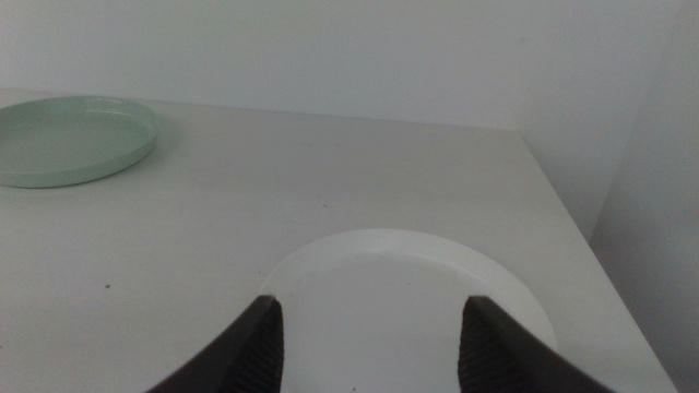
<question>Quick one: depth of the mint green bowl near (71, 139) (inches)?</question>
<answer>21.0 inches.</answer>
<question>Distance from camera to the white bowl near (410, 295): does it exceed 9.9 inches? (Y/N)</question>
<answer>Y.</answer>
<question>Please determine whether the spot at pixel (476, 374) is closer to the camera than the spot at pixel (160, 338). (Y/N)</question>
<answer>Y.</answer>
<question>What is the distance between the camera and the spot at pixel (25, 361) (inches)?</question>
<answer>11.1 inches.</answer>
<question>How far does the spot at pixel (545, 56) lie from the point of view of this shot (inches)?</question>
<answer>23.4 inches.</answer>
<question>What is the depth separation between the spot at pixel (262, 229) and the spot at pixel (447, 111), the farther of the two (inches)?</question>
<answer>8.7 inches.</answer>
<question>What's the z-distance of the spot at pixel (272, 273) from the camera (inches)?</question>
<answer>13.5 inches.</answer>
